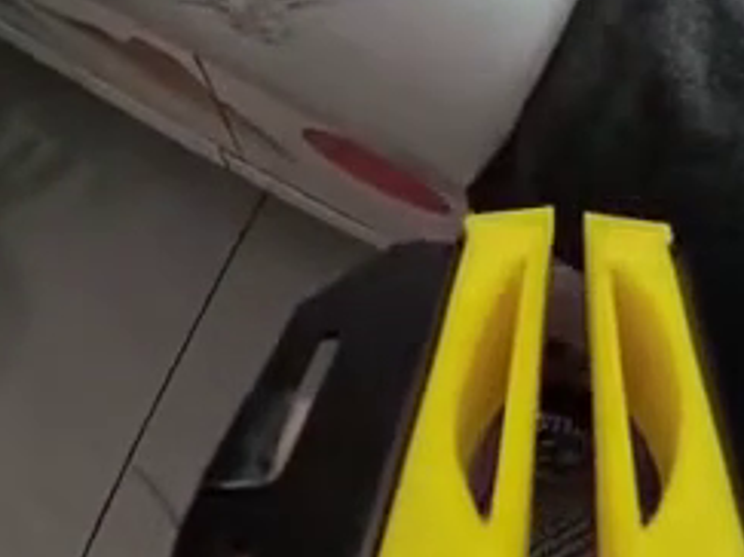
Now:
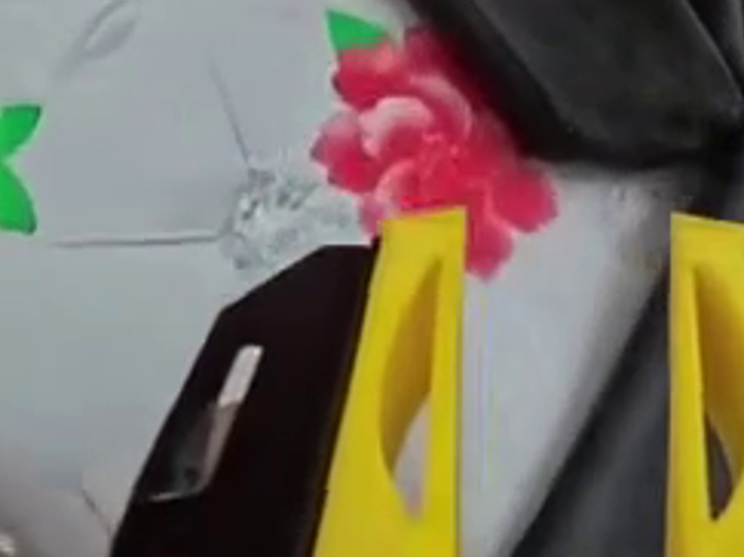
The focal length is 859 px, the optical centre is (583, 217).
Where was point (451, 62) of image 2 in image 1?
out of view
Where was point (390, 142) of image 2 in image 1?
out of view
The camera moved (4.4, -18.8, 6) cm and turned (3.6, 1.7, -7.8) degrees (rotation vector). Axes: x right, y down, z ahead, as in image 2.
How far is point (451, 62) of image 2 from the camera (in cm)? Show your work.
Same point in image 1: out of view, so can't triangulate
Depth by eye ≈ 26.9 cm
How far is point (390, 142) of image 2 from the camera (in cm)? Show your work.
Same point in image 1: out of view, so can't triangulate
Depth by eye ≈ 25.6 cm
